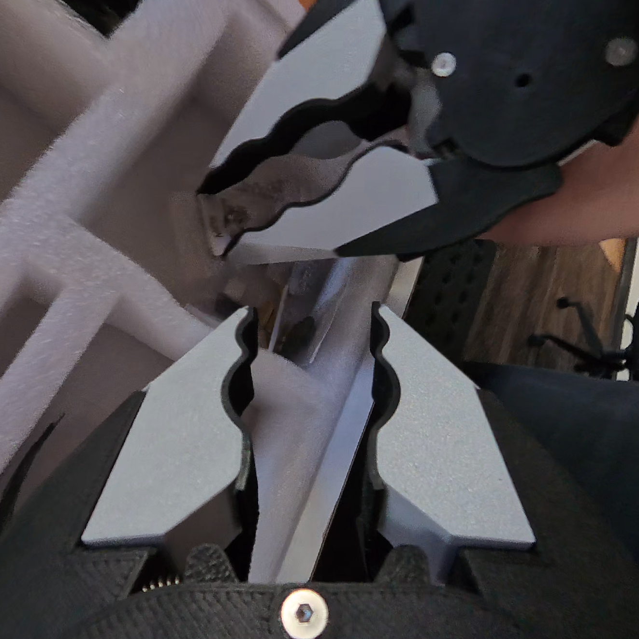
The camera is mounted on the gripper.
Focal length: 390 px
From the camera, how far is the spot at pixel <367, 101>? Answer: about 14.2 cm
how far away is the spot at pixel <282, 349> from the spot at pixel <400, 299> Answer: about 6.7 cm
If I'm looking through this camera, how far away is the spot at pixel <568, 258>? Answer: about 218.3 cm
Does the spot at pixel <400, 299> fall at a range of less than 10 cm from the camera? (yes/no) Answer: no
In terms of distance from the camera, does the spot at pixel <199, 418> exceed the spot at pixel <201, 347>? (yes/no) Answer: no
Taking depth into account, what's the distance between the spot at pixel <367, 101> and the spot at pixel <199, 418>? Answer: about 12.1 cm
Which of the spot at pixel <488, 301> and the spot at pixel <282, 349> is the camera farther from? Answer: the spot at pixel <488, 301>
